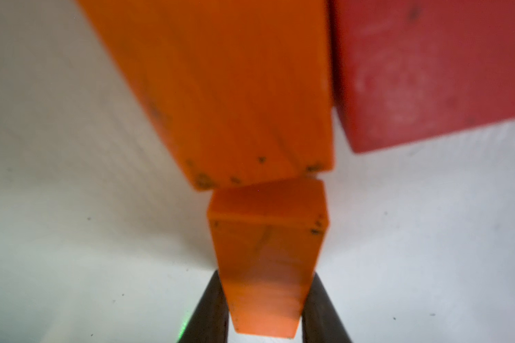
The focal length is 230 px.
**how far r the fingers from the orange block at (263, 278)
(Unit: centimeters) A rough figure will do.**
Approx. 3 cm.

